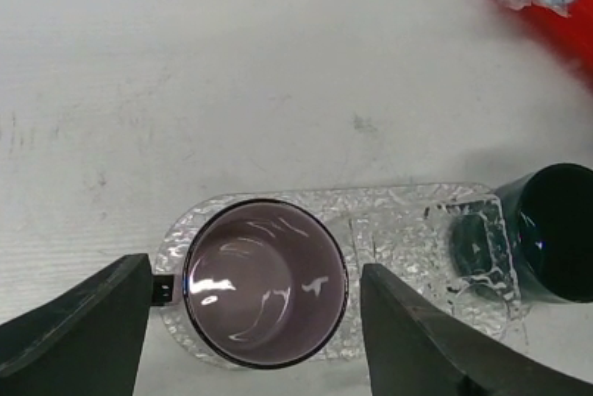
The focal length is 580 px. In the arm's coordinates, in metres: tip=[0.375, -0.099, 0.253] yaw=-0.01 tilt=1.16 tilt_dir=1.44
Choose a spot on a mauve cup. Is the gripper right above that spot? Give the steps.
Mauve cup: at (264, 281)
Spot straight below the gripper: (184, 313)
Error right in the picture ≈ 0.061 m
Error up in the picture ≈ 0.028 m
Picture right, in the arm's axes = (cos(yaw), sin(yaw)) = (cos(-0.01), sin(-0.01)) = (1.000, -0.010)
Picture up, in the arm's axes = (-sin(yaw), cos(yaw)) = (0.010, 1.000)
Move = error right * picture right + error up * picture up = 0.061 * (1.000, -0.010) + 0.028 * (0.010, 1.000) = (0.061, 0.027) m
Target = tip + move = (0.375, -0.099) + (0.061, 0.027) = (0.436, -0.072) m
Length of the move = sqrt(0.061^2 + 0.027^2) = 0.067 m
Lined up (within 0.02 m)? 0.067 >= 0.02, so no
